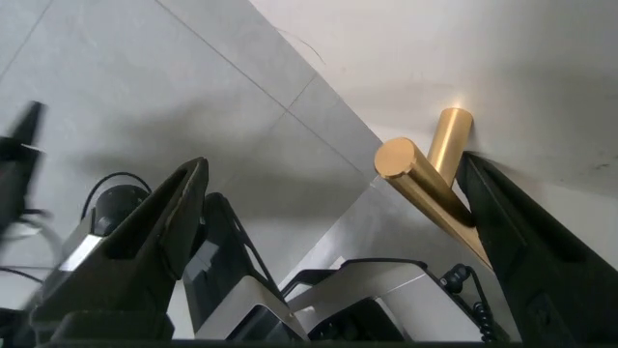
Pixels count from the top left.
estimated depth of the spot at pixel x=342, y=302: 70 cm
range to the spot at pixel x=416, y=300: 61 cm
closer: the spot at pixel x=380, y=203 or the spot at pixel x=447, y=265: the spot at pixel x=447, y=265
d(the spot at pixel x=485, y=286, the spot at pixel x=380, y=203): 32 cm
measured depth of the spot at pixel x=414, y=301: 61 cm
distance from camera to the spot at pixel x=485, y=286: 65 cm
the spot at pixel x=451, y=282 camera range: 68 cm
